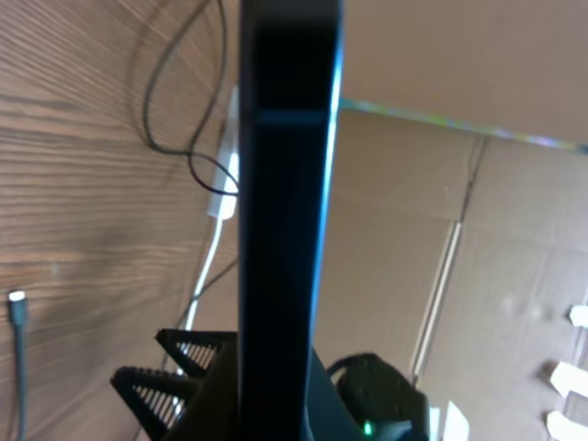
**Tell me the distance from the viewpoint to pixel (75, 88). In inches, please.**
Around 11.7 in

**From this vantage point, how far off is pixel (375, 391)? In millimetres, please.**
Around 293 mm

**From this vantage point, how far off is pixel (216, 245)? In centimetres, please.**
Around 67.3 cm

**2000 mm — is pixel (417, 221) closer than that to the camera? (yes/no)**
Yes

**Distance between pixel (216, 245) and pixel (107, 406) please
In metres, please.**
Around 0.295 m

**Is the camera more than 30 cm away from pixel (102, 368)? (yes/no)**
Yes

